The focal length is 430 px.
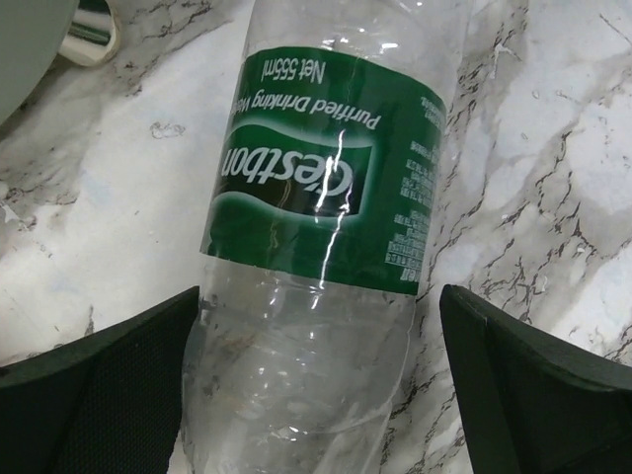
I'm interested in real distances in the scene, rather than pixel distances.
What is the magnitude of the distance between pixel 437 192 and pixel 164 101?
109 mm

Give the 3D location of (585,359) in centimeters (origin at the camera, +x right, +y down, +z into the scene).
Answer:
(5.3, 2.4, 8.0)

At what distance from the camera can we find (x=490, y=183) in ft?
0.548

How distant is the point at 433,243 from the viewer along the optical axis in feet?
0.539

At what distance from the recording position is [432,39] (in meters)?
0.114

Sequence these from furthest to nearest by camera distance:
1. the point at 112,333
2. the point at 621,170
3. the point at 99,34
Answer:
1. the point at 621,170
2. the point at 99,34
3. the point at 112,333

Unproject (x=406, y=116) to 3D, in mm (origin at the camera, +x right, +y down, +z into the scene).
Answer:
(23, -31, 107)

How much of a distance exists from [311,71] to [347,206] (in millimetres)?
33

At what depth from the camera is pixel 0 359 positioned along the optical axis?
155mm

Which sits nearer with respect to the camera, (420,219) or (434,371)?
(420,219)

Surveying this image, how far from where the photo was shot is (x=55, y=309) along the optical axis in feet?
0.514

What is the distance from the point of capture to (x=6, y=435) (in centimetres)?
6.3

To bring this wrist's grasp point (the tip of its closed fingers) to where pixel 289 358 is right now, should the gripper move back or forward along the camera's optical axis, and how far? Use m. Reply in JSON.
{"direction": "back", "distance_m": 0.042}

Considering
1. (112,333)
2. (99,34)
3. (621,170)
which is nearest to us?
(112,333)

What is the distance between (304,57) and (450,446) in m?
0.146

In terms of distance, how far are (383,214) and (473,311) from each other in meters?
0.038

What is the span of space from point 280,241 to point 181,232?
0.072m

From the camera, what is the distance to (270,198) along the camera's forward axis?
102 millimetres

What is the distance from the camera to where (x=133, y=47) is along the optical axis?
164 mm

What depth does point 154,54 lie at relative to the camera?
0.538 ft

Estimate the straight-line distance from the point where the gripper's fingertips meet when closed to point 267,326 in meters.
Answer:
0.045

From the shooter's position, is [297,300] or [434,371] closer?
[297,300]

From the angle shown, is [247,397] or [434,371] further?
[434,371]

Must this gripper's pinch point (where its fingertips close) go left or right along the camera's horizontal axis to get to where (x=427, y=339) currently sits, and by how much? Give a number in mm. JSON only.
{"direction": "right", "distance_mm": 40}

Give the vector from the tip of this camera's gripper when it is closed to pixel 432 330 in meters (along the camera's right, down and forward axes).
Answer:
(0.042, 0.016, 0.013)

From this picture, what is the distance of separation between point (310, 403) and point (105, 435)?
4.6cm

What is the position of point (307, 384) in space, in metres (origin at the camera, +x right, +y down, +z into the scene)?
(-0.002, 0.037, 0.107)
